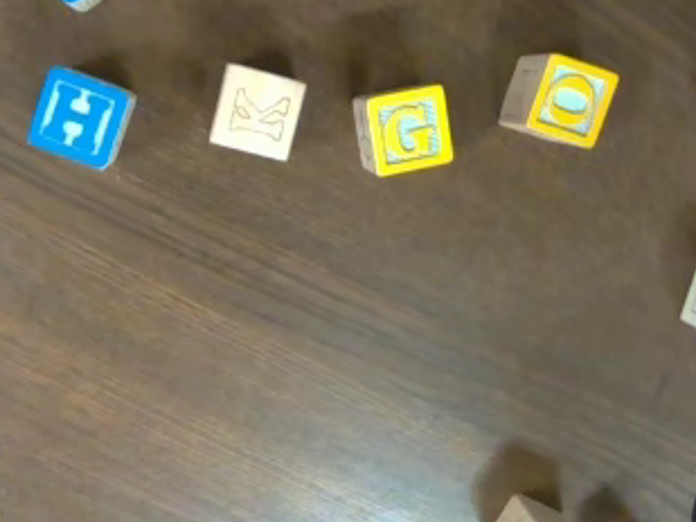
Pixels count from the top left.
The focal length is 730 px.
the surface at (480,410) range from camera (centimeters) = 35.0
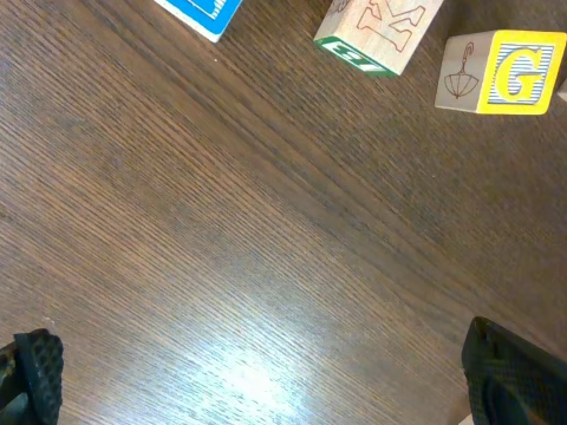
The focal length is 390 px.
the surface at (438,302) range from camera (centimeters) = 22.6
